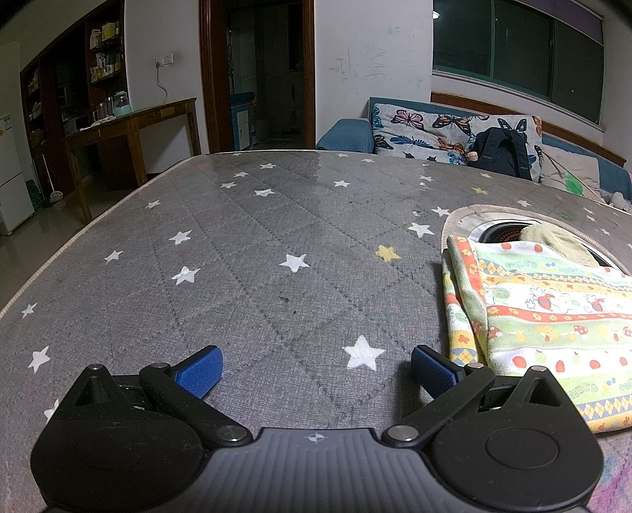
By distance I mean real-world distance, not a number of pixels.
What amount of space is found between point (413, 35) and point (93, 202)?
3.248 m

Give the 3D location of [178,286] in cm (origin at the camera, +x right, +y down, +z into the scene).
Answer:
(-11.1, 0.9, 21.2)

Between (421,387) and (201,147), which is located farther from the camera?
(201,147)

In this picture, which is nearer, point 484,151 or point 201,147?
point 484,151

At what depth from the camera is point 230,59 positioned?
3.022 m

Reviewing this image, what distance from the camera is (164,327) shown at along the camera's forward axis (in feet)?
0.583

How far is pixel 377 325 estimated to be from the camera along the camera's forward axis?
181 mm

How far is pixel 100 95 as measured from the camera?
1.965 m

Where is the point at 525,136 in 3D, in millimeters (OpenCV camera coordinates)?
(1328, -889, 1337)

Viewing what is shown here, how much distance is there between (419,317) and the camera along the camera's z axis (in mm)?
186

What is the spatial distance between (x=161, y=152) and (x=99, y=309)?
262.0cm

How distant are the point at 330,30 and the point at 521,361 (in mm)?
2157

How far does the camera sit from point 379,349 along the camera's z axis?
0.166 m

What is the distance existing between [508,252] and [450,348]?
0.386ft

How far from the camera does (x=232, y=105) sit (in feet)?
8.477

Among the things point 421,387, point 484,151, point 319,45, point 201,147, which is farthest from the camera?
point 201,147

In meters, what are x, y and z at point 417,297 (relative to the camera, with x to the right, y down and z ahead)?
(0.073, 0.016, 0.201)

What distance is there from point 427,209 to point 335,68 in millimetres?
1877

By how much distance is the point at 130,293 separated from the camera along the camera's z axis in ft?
0.671

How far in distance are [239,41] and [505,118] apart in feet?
11.890

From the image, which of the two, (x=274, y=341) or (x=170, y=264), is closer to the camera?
(x=274, y=341)

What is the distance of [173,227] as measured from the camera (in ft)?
0.958

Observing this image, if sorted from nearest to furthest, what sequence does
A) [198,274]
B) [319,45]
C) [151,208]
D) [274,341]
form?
1. [274,341]
2. [198,274]
3. [151,208]
4. [319,45]
